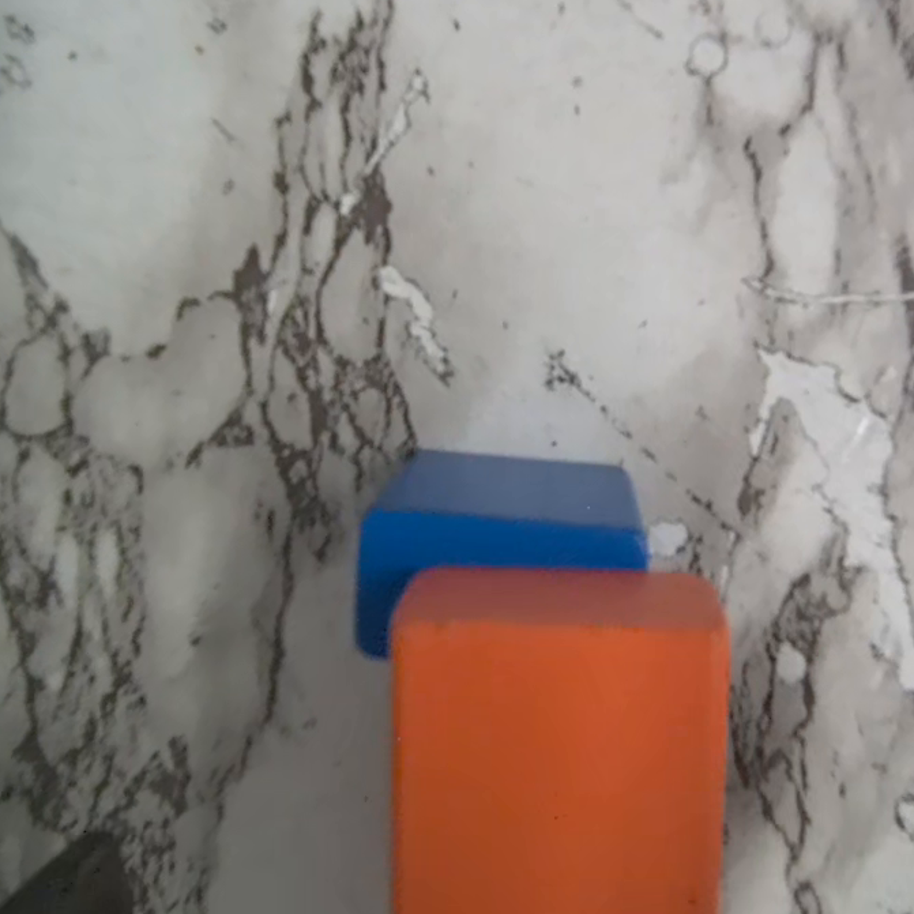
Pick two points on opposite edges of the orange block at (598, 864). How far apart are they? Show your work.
Real span ≈ 2.8 cm
Opposite edges: (392, 864), (721, 864)
Span in pixels = 721 - 392 = 329 px
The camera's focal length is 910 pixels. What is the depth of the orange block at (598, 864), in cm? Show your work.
Distance from the camera = focal length × real span / span in pixels = 910 × 2.8 / 329 = 7.7 cm
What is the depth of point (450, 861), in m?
0.078
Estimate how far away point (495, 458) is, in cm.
11.9
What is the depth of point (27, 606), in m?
0.125
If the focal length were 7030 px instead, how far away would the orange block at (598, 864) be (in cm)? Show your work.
Distance from the camera = focal length × real span / span in pixels = 7030 × 2.8 / 329 = 59.8 cm
